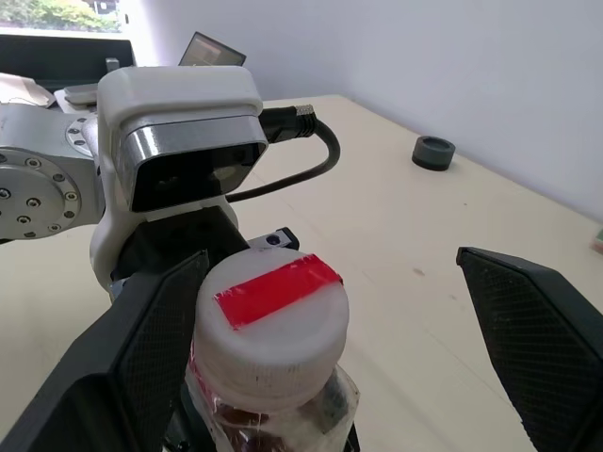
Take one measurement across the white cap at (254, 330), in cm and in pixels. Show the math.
Real span ≈ 3.7 cm
Opposite edges: (195, 330), (346, 330)
Apparent span = 346 - 195 = 151 px
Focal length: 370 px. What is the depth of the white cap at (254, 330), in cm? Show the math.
Distance = focal length · real span / apparent span = 370 · 3.7 / 151 = 9.1 cm
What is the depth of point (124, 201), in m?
0.142
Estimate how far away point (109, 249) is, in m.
0.159
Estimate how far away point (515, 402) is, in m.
0.077
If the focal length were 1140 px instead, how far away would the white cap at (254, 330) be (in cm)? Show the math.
Distance = focal length · real span / apparent span = 1140 · 3.7 / 151 = 27.9 cm
